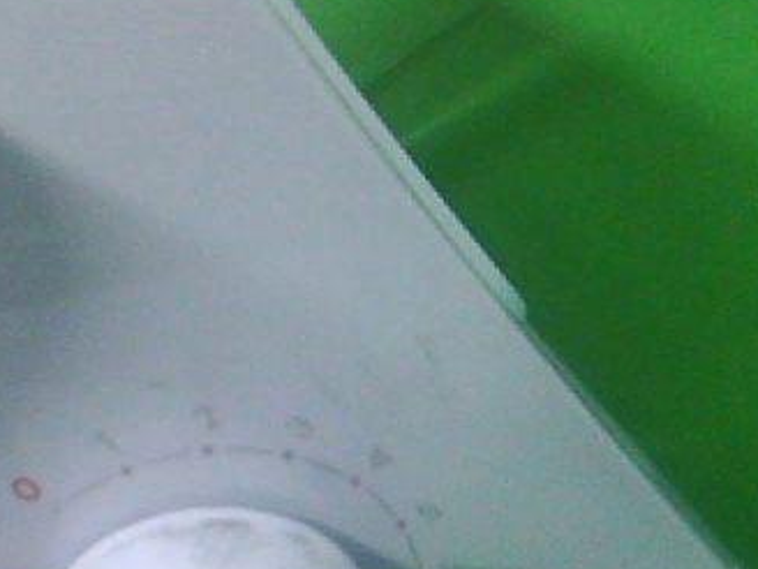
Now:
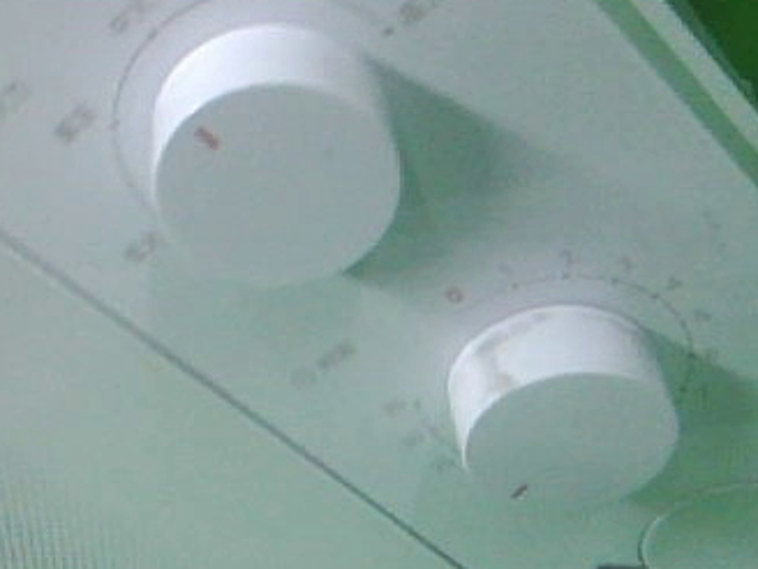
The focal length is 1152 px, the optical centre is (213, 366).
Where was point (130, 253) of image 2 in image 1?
out of view
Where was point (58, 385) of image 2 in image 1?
out of view
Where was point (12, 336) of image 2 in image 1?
out of view
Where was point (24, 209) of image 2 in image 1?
out of view
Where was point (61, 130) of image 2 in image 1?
out of view
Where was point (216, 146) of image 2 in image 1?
out of view
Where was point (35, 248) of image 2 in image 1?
out of view
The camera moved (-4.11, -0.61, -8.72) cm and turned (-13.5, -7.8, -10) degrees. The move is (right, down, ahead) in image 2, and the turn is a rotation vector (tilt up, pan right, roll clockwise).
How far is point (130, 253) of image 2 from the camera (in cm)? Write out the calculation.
Match in image 1: out of view, so can't triangulate
Depth by eye ≈ 19.9 cm
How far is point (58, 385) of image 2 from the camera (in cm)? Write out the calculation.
Match in image 1: out of view, so can't triangulate
Depth by eye ≈ 22.3 cm
